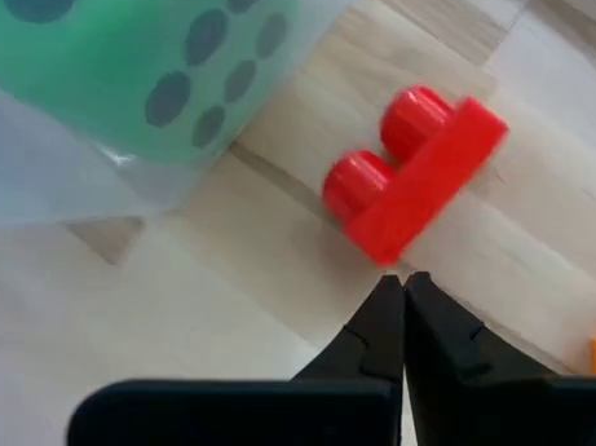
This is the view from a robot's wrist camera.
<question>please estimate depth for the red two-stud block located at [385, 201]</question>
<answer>The red two-stud block located at [385, 201] appears at a camera distance of 14.1 centimetres.</answer>
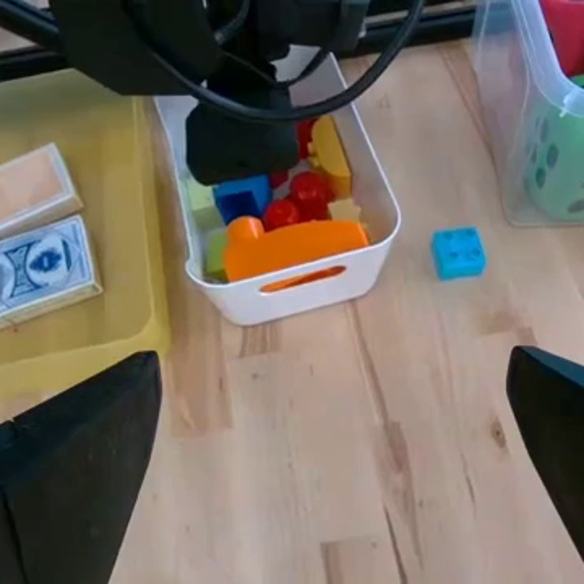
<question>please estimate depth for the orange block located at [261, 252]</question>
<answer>The orange block located at [261, 252] appears at a camera distance of 34.6 centimetres.</answer>
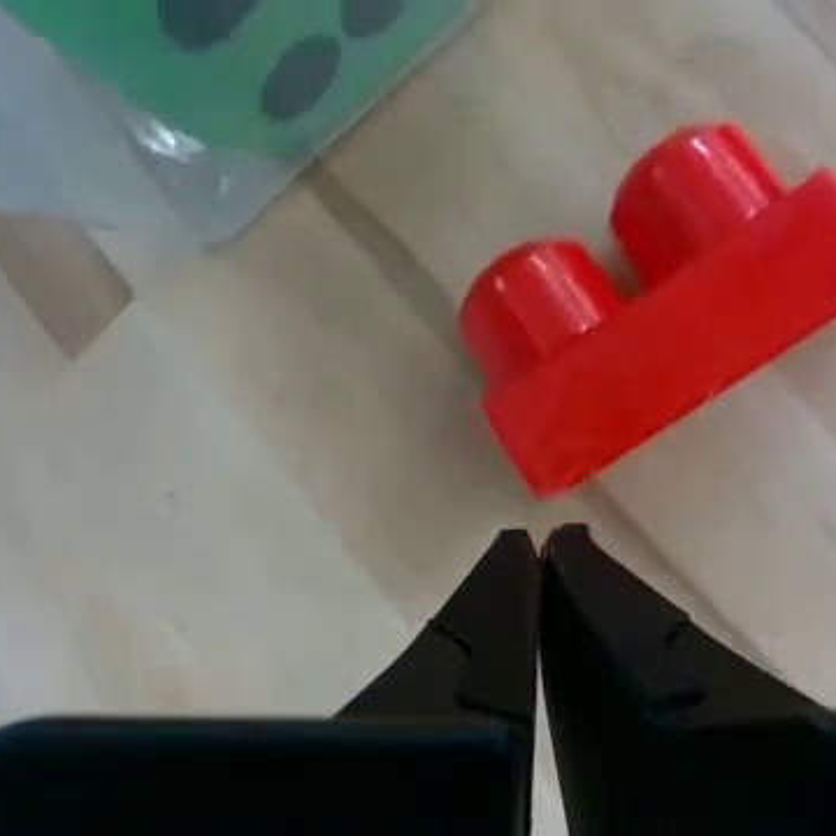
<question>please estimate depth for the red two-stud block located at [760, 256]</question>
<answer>The red two-stud block located at [760, 256] appears at a camera distance of 11.1 centimetres.</answer>
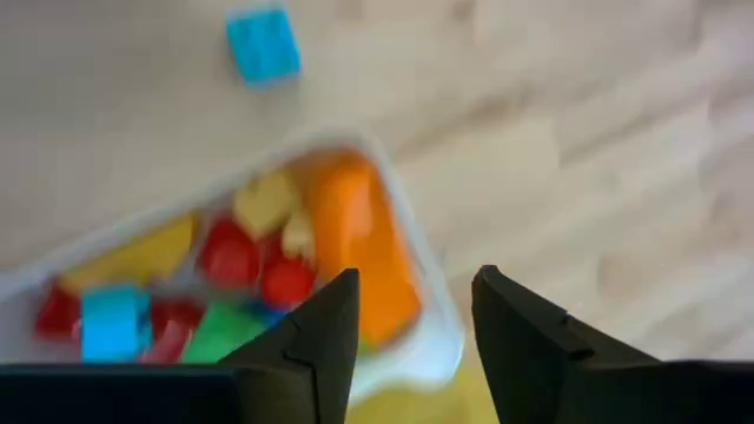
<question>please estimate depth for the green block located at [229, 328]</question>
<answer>The green block located at [229, 328] appears at a camera distance of 19.9 centimetres.</answer>
